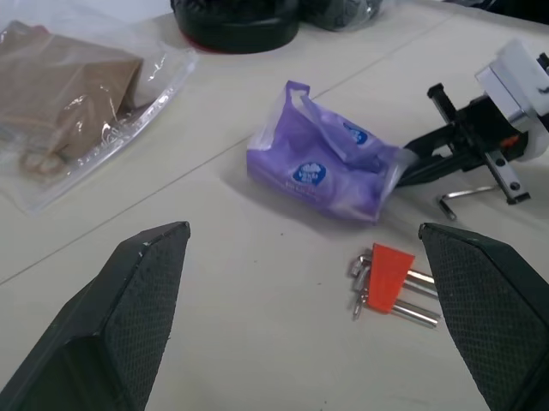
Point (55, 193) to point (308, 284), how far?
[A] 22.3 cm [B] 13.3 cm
[A] 22.3 cm
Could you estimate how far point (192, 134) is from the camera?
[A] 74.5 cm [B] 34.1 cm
[B] 34.1 cm
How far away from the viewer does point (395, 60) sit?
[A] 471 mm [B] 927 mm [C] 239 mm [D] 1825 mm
[A] 471 mm
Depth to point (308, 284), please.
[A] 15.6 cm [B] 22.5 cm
[B] 22.5 cm
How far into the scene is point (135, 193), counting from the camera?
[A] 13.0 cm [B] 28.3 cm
[B] 28.3 cm
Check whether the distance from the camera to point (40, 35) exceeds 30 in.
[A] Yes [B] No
[B] No
